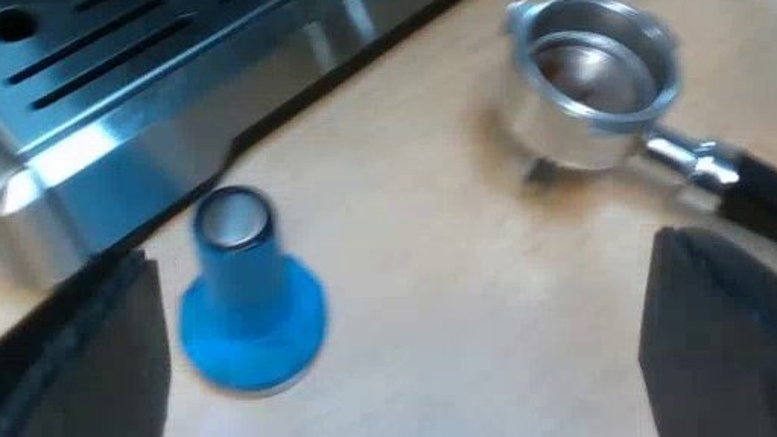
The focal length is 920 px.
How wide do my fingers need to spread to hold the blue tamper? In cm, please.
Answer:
4.7
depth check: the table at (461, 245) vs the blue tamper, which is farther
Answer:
table
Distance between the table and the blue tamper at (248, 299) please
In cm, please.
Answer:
9.6
